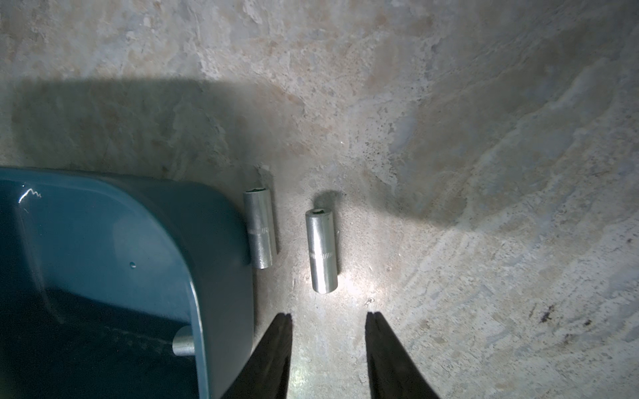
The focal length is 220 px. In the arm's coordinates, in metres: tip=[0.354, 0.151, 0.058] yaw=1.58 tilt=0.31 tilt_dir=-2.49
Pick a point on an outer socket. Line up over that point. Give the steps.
Outer socket: pixel (320, 226)
Where the gripper would land: (337, 270)
Gap right in the picture ≈ -0.010 m
Gap up in the picture ≈ 0.027 m
Picture right, in the arm's axes = (cos(yaw), sin(yaw)) = (cos(1.58), sin(1.58)) = (-0.009, 1.000)
Picture up, in the arm's axes = (-sin(yaw), cos(yaw)) = (-1.000, -0.009)
Move = gap right × picture right + gap up × picture up = -0.010 × (-0.009, 1.000) + 0.027 × (-1.000, -0.009) = (-0.027, -0.010) m
Target = tip + move = (0.354, 0.151) + (-0.027, -0.010) = (0.327, 0.141) m
Length of the move = √((-0.027)² + (-0.010)²) = 0.029 m
Lined up before the move (within 0.02 m)? 0.029 ≥ 0.02, so no
